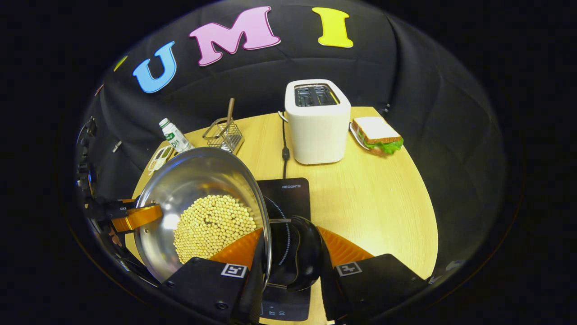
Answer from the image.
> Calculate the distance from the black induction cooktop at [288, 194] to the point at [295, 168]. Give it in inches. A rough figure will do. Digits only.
4
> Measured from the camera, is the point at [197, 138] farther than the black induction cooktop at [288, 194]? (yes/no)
Yes
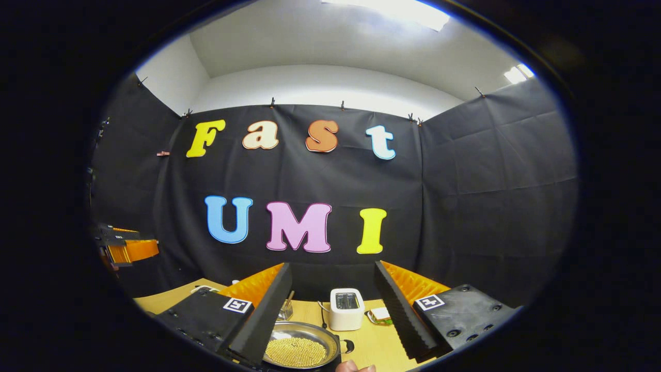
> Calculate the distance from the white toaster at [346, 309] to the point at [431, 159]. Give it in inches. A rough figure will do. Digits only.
43
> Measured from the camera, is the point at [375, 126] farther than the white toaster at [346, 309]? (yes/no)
Yes
